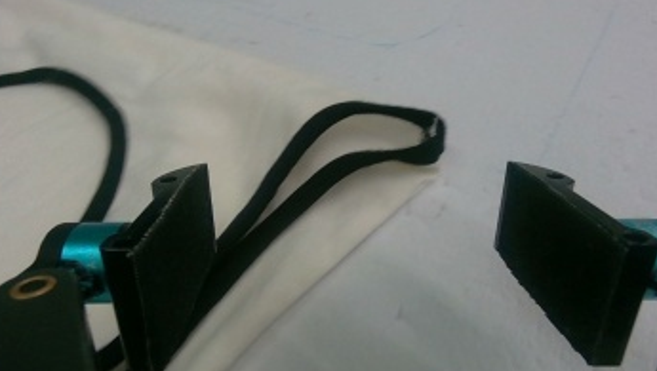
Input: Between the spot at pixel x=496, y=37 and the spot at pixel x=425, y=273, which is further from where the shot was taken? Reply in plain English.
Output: That would be the spot at pixel x=496, y=37.
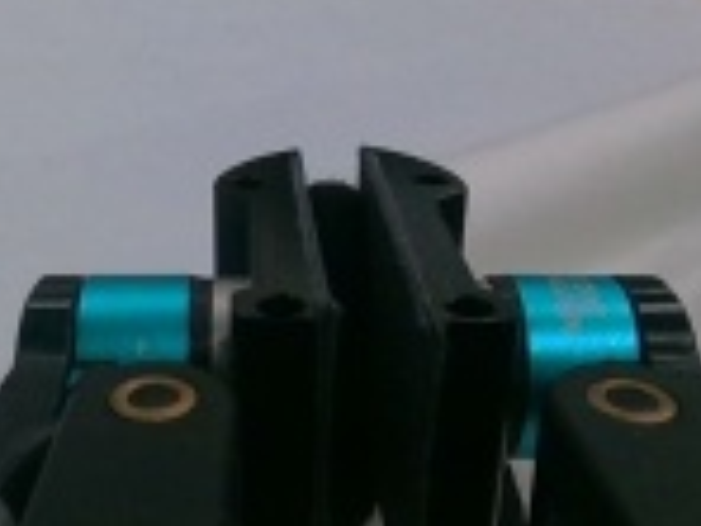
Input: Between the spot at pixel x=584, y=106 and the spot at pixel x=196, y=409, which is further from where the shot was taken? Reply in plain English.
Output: That would be the spot at pixel x=584, y=106.
